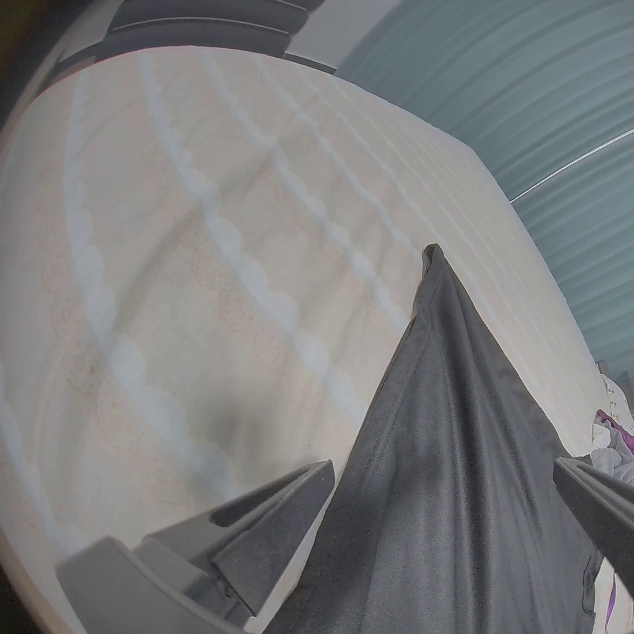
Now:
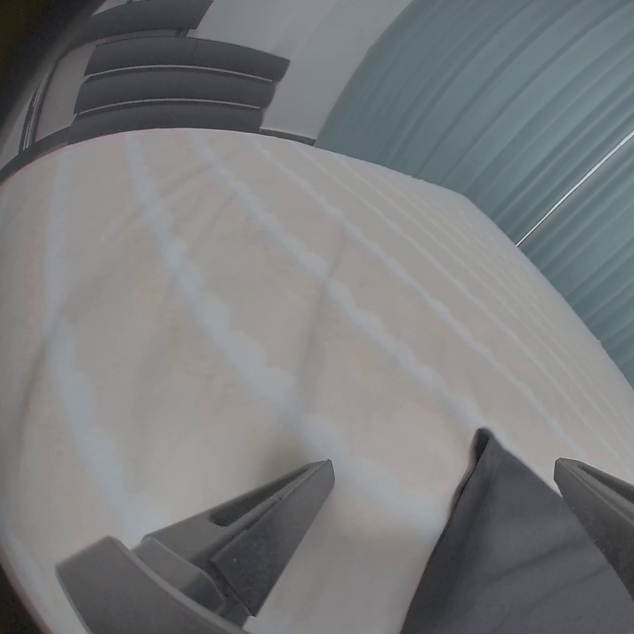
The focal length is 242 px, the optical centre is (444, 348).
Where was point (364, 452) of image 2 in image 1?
[415, 251]
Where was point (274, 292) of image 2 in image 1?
[374, 179]
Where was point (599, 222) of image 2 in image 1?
[588, 199]
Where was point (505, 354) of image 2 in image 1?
[482, 255]
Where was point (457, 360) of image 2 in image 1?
[454, 242]
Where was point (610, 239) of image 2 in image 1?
[596, 216]
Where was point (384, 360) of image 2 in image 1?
[421, 225]
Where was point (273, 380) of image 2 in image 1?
[380, 211]
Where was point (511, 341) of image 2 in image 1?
[487, 252]
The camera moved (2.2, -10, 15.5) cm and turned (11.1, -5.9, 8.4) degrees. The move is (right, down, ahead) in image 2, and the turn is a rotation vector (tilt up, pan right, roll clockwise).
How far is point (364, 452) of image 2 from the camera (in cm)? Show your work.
Match in image 1: (415, 251)
Lens distortion: too large to triangulate
Depth by eye ~ 10.7 cm
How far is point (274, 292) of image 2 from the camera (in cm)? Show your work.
Match in image 1: (374, 179)
Lens distortion: too large to triangulate
Depth by eye ~ 12.4 cm
